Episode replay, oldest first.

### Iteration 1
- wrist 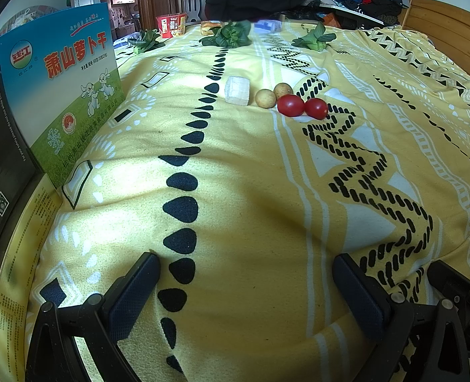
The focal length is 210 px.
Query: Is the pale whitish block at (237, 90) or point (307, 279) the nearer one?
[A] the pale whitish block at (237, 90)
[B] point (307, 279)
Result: [B] point (307, 279)
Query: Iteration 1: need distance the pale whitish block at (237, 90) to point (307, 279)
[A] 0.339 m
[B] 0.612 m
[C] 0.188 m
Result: [C] 0.188 m
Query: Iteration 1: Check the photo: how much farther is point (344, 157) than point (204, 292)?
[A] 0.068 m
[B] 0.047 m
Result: [A] 0.068 m

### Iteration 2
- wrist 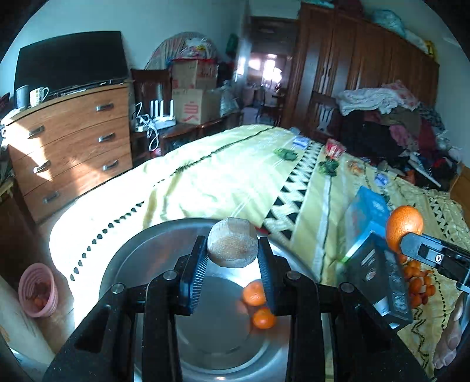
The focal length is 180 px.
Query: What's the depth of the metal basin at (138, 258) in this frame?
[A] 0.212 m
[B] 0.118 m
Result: [A] 0.212 m
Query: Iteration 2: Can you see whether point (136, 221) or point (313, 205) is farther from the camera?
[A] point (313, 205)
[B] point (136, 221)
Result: [A] point (313, 205)
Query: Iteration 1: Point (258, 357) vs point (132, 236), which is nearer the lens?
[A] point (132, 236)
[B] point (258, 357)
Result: [B] point (258, 357)
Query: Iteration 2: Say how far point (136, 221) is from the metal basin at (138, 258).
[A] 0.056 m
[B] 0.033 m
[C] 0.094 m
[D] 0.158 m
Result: [D] 0.158 m
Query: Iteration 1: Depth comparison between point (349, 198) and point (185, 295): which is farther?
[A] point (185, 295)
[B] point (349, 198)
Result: [B] point (349, 198)
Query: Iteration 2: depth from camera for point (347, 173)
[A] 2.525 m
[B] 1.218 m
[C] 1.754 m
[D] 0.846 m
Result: [D] 0.846 m
